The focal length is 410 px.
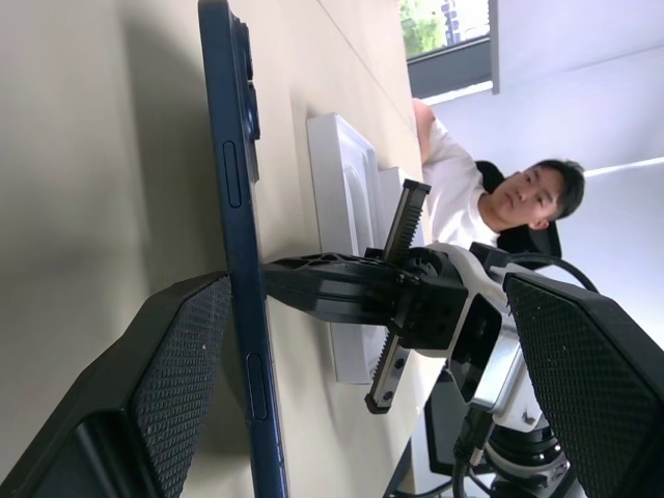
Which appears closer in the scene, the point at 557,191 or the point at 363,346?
the point at 363,346

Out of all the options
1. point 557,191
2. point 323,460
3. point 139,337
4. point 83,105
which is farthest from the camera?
point 557,191

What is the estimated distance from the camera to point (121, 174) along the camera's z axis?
0.125 meters

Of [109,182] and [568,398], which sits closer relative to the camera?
[568,398]

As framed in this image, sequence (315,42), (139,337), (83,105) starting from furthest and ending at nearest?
(315,42) > (83,105) > (139,337)

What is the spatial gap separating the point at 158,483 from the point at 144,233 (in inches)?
3.41

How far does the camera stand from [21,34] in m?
0.102

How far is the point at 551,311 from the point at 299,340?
156 millimetres

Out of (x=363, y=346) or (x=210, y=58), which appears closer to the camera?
(x=210, y=58)

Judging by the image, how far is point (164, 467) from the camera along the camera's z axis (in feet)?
0.207

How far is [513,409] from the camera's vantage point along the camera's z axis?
17.3 centimetres

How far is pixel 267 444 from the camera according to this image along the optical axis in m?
0.115

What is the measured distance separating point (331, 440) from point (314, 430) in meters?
0.024

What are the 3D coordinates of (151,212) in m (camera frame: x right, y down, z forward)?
(-0.060, -0.013, 0.134)

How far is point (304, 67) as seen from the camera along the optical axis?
27.1 centimetres

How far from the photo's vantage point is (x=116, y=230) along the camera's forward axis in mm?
120

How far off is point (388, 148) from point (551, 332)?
0.414m

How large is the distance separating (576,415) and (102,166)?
0.132 metres

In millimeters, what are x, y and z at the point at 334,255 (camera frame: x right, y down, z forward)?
(1, 2, 196)

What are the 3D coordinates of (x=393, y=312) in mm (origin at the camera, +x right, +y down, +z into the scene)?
(29, 30, 199)

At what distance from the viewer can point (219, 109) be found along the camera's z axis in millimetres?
108

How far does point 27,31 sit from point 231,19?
52 millimetres

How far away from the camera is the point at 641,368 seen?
0.059m
